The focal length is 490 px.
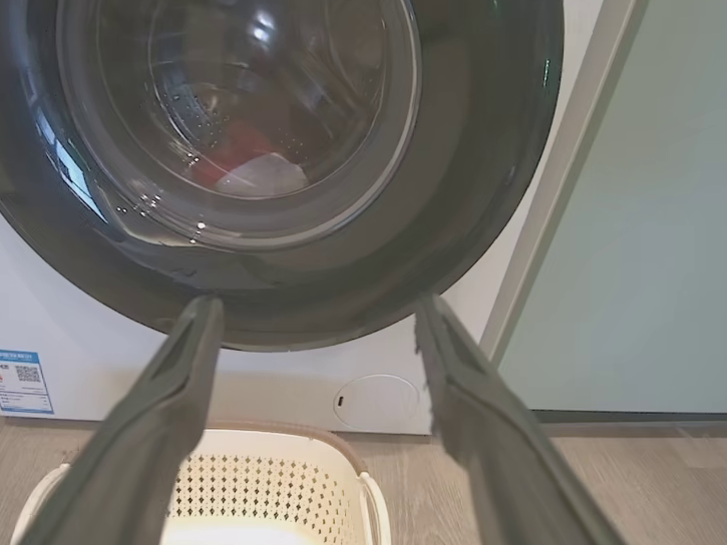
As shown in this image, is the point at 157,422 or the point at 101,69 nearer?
the point at 157,422

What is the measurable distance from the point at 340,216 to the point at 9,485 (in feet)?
1.70

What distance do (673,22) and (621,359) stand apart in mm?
414

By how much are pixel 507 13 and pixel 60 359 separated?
1.923ft

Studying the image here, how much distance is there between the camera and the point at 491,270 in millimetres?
546

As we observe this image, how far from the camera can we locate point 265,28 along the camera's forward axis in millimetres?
402

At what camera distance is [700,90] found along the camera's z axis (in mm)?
463

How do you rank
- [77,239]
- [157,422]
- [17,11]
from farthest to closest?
1. [77,239]
2. [17,11]
3. [157,422]

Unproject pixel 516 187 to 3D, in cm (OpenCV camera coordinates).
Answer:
(13.4, -7.4, 43.9)

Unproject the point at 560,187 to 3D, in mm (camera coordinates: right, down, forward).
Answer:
(200, -87, 512)

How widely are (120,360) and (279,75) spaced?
1.247 ft

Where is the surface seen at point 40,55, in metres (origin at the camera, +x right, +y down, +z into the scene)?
(-0.267, -0.179, 0.378)

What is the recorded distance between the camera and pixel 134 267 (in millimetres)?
463

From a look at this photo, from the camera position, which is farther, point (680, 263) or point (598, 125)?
point (680, 263)

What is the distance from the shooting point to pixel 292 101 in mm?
437

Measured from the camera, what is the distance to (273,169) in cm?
46.8

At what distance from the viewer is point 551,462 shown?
6.5cm

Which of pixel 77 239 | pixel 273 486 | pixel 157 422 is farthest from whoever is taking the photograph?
pixel 273 486

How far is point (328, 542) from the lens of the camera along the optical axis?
0.54m

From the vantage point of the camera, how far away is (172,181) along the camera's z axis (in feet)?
1.55

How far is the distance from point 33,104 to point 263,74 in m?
0.20

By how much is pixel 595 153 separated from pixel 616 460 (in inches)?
20.01

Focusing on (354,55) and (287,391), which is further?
(287,391)
